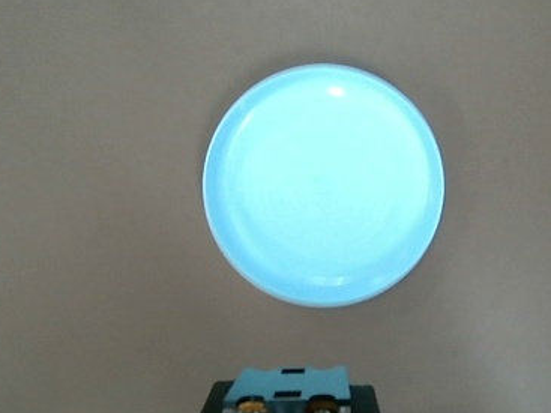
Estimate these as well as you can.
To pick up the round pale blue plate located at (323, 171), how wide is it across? 18.6 centimeters.
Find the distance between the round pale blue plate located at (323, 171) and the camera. 46.1 centimeters.
